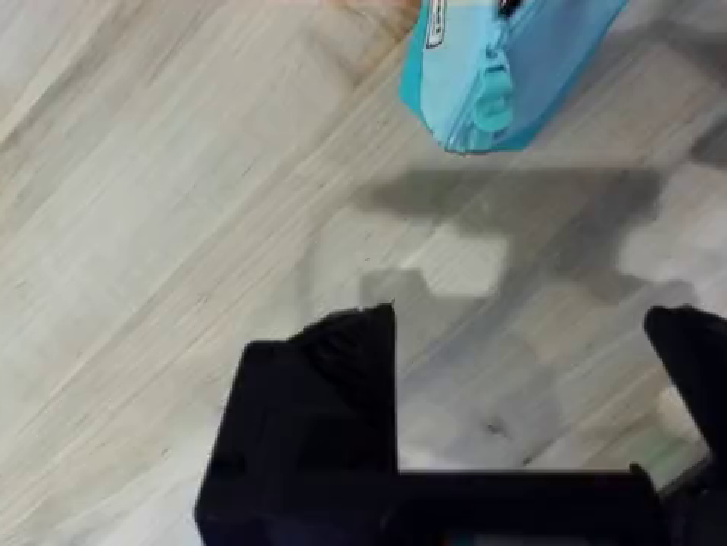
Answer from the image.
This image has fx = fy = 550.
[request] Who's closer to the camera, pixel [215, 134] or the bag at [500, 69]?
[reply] bag at [500, 69]
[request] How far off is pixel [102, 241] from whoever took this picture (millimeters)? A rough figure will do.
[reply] 357
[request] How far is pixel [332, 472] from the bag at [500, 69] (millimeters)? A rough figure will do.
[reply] 169
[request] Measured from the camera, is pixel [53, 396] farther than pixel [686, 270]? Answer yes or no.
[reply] yes
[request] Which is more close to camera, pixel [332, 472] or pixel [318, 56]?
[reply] pixel [332, 472]
